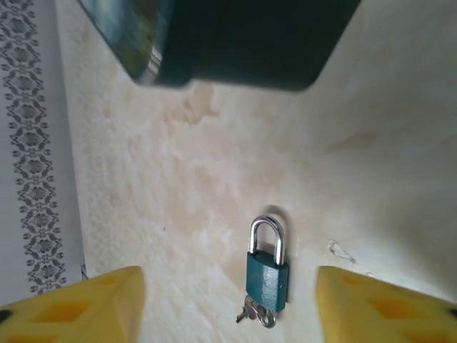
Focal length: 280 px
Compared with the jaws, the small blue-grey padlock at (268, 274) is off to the right.
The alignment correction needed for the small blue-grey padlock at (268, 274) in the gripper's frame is 2 centimetres right and 4 centimetres down.
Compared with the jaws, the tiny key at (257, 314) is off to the right.
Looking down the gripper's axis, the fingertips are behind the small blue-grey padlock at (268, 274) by 4 centimetres.
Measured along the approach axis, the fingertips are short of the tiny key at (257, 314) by 4 centimetres.
